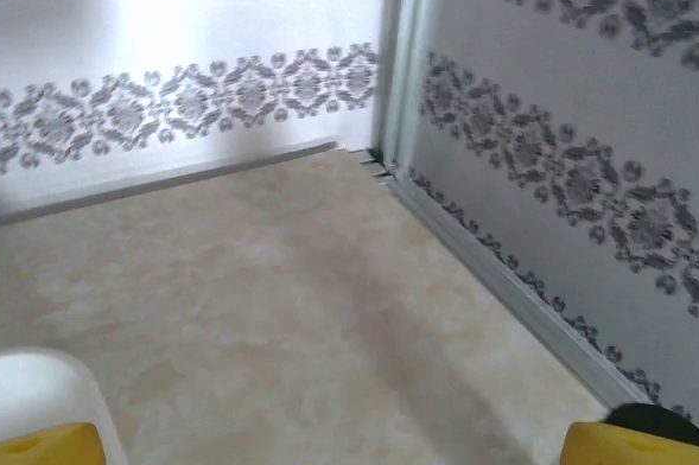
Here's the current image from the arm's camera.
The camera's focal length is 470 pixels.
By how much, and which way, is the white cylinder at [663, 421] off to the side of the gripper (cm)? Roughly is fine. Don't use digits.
twelve centimetres to the right
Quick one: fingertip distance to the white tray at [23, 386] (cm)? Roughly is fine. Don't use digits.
twenty-one centimetres
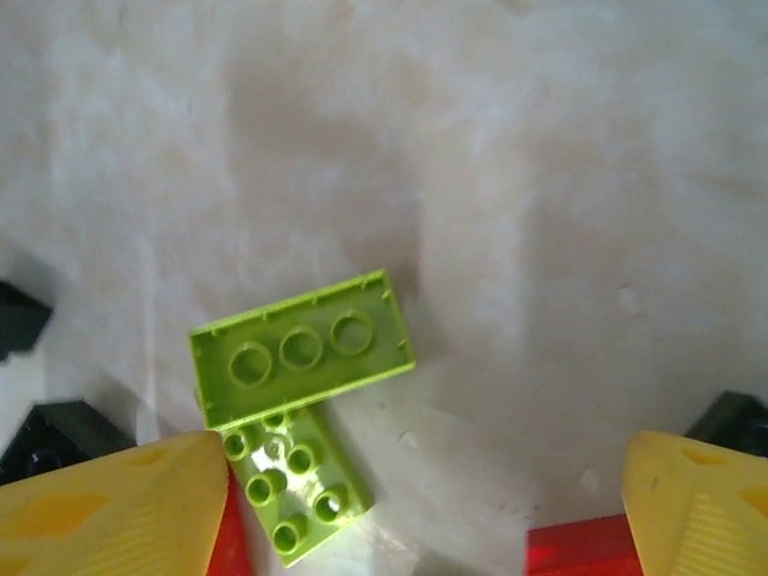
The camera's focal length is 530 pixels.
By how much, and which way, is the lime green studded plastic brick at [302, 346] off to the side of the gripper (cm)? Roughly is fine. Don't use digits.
four centimetres to the left
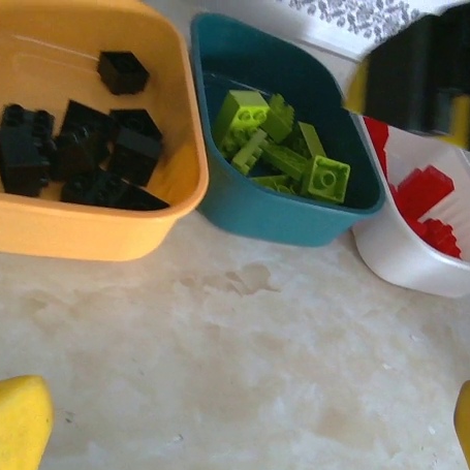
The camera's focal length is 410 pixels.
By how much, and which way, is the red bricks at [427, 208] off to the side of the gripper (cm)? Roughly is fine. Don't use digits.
eighteen centimetres to the right
